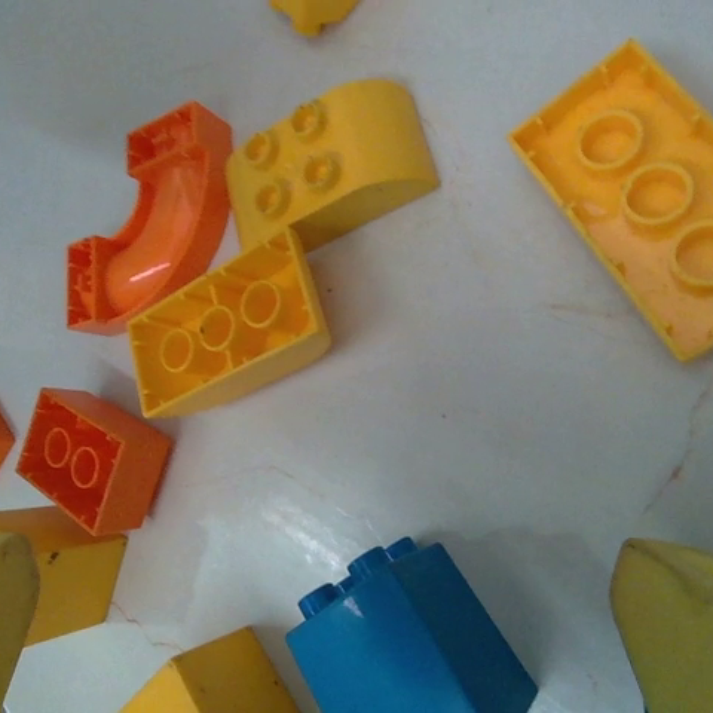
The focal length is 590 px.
To look directly at the long yellow plate at x=654, y=216, should a person sharing the camera's viewpoint turn right or left? Format: JSON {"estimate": "right"}
Suppose another picture is butted against this photo's left edge. Is the long yellow plate at x=654, y=216 nearer that shared border than the opposite edge? Format: JSON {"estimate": "no"}
